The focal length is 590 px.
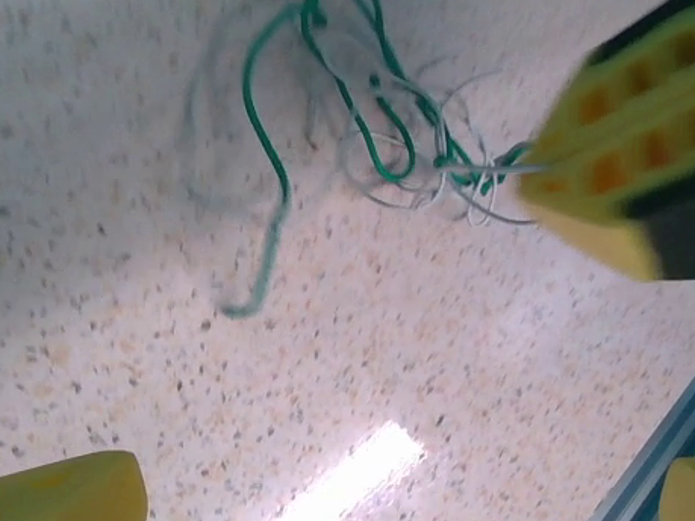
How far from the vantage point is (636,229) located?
122 millimetres

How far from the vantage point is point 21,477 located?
83 mm

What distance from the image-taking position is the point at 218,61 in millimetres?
237

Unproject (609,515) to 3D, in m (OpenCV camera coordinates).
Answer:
(0.137, 0.133, 0.295)

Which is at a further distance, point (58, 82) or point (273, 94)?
point (273, 94)

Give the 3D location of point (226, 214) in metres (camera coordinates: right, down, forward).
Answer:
(-0.046, -0.018, 0.229)

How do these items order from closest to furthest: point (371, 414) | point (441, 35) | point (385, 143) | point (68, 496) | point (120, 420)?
point (68, 496)
point (120, 420)
point (371, 414)
point (385, 143)
point (441, 35)

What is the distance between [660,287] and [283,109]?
24.9 centimetres

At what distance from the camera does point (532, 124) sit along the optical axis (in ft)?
1.023

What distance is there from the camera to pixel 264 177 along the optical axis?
0.780 feet

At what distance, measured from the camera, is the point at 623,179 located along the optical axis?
127 millimetres

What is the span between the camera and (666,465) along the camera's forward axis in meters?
0.321

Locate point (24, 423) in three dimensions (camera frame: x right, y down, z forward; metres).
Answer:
(-0.100, 0.051, 0.189)

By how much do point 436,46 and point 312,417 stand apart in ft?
0.610

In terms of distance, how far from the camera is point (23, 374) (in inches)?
7.52

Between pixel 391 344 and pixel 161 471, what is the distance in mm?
102

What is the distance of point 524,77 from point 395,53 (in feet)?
0.271

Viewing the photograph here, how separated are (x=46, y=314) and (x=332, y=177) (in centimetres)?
11.8

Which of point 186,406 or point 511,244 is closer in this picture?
point 186,406

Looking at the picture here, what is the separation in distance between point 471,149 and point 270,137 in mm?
104

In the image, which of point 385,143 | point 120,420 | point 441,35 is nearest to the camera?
point 120,420

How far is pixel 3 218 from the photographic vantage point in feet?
0.641

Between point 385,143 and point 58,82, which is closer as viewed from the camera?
point 58,82
